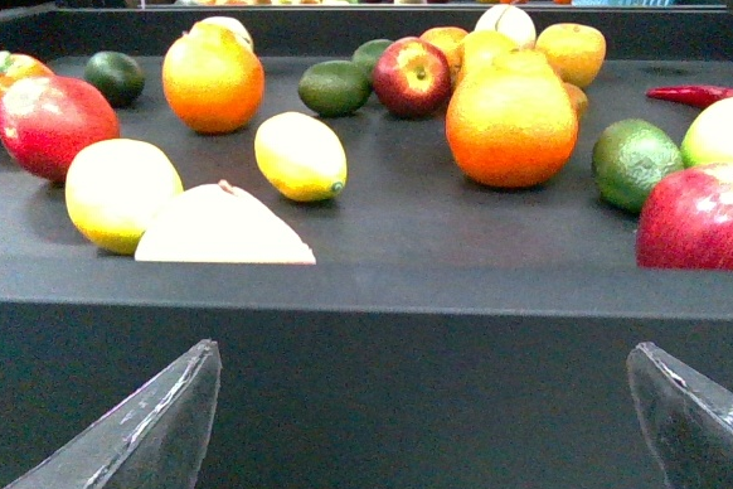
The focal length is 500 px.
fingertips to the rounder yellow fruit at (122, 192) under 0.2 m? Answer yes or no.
No
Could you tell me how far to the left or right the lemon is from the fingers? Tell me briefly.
0.062 m to the left, approximately.
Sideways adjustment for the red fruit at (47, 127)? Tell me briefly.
0.250 m to the left, roughly.
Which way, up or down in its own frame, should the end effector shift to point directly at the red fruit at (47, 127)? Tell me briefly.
You'd move down.
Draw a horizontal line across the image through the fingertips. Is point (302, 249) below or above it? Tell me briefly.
Point (302, 249) appears above the fingertips in the image.
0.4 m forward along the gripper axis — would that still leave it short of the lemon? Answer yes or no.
No
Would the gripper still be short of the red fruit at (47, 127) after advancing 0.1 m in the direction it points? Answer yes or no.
Yes
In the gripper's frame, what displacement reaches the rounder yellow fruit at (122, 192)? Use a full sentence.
Move 0.154 m to the left, 0.044 m down and 0.184 m forward.
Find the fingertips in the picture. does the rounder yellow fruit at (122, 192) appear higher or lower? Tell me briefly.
In the picture, the rounder yellow fruit at (122, 192) appears higher than the fingertips.
